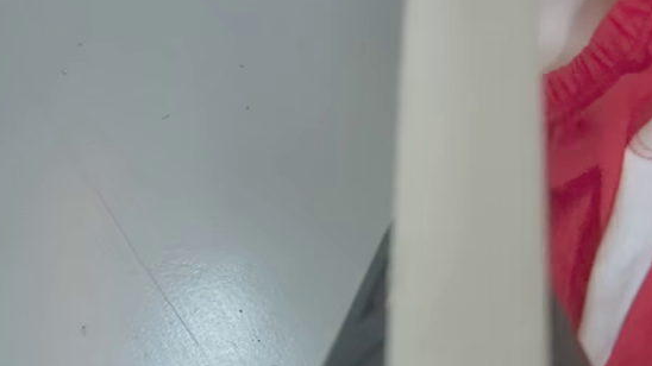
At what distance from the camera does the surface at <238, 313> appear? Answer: 11.9 inches from the camera.
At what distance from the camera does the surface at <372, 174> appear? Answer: 11.9 inches from the camera.
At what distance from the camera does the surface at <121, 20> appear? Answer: 11.8 inches from the camera.
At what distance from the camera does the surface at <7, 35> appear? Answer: 11.8 inches from the camera.
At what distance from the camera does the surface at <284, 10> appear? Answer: 11.9 inches from the camera.
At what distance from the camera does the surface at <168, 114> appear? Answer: 11.9 inches from the camera.
